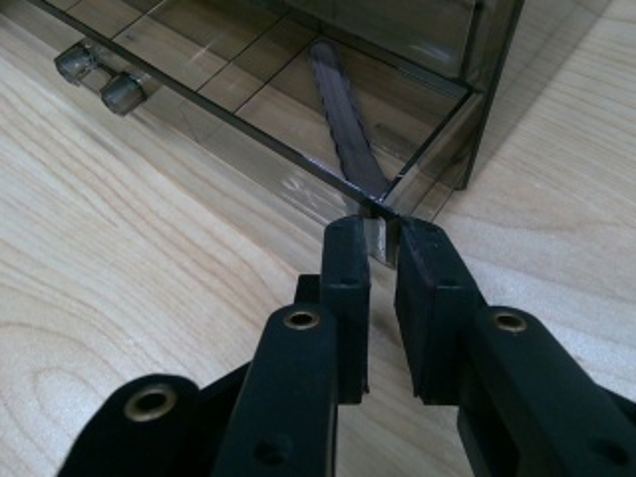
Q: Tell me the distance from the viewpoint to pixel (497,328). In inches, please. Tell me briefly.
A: I'd estimate 2.6 in.
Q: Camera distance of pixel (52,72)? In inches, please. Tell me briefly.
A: I'd estimate 7.1 in.
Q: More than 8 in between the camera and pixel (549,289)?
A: No
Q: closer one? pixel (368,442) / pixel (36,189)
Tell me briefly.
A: Pixel (368,442) is closer.
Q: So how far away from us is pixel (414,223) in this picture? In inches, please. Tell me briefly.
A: 3.6 in or so.
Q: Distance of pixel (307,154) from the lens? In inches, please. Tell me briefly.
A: Close to 5.6 in.
